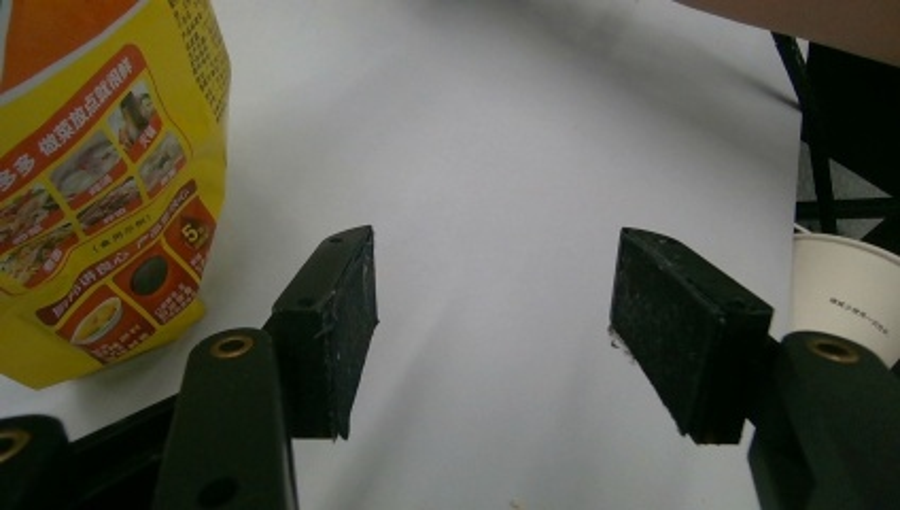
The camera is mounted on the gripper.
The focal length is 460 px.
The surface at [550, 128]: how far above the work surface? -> 0.0 cm
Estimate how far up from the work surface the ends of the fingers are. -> 7.9 cm
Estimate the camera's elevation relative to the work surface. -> 17.2 cm
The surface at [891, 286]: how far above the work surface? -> 1.9 cm
